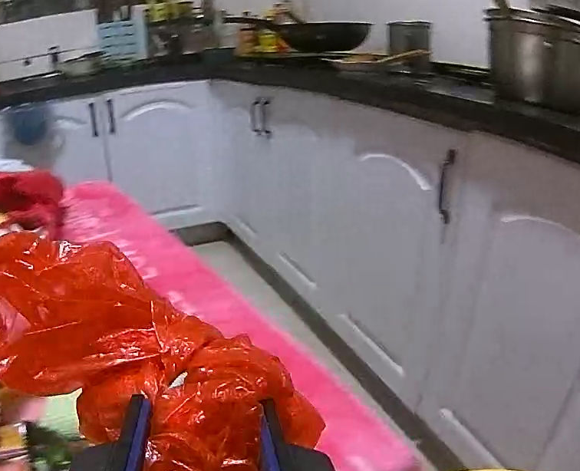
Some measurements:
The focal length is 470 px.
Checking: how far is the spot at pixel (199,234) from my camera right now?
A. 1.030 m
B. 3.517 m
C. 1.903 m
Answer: C
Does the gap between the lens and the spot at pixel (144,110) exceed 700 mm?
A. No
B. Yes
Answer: B
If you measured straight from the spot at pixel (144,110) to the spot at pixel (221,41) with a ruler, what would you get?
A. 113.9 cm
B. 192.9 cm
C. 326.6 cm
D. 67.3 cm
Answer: D
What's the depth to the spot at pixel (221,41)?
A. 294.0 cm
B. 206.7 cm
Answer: B
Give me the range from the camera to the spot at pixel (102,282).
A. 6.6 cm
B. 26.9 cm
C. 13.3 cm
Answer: C
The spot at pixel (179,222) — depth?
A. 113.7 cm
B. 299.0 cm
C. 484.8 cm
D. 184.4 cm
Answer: D
